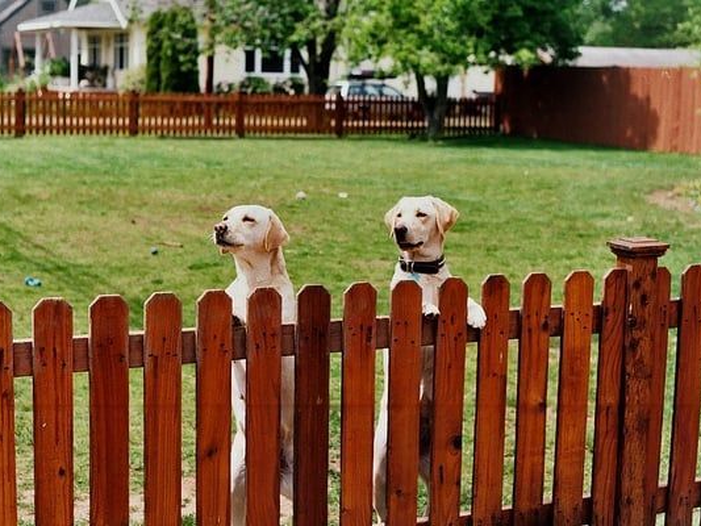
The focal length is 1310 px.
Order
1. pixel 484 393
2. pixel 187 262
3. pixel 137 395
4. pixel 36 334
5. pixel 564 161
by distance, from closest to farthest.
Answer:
pixel 36 334 → pixel 484 393 → pixel 137 395 → pixel 187 262 → pixel 564 161

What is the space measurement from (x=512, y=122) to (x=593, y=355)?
958 inches

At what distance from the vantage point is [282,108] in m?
29.1

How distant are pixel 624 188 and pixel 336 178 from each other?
390cm

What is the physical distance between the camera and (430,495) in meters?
4.30

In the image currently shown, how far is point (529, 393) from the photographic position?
4.40 meters

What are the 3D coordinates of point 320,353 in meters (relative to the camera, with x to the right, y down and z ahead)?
(-0.09, 0.27, 3.93)

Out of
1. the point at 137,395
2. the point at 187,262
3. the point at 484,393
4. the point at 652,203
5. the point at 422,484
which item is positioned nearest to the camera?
the point at 484,393

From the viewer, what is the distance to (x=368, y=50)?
91.6ft

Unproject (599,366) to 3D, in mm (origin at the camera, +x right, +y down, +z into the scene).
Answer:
(862, 358, 4549)

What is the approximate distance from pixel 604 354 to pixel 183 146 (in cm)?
2004

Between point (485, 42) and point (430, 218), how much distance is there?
2353cm

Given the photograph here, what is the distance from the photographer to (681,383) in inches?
187

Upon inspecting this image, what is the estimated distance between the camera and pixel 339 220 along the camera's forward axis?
536 inches

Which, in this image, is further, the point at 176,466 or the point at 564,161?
the point at 564,161

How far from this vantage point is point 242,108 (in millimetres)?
28389

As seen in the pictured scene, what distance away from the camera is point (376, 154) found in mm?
23307

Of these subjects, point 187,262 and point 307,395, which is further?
point 187,262

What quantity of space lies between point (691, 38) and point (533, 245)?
48.2 ft

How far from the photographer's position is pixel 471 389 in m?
7.35

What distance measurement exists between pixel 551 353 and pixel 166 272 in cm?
371

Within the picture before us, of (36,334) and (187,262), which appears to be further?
(187,262)

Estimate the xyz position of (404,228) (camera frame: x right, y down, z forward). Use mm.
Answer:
(190, -123, 4605)
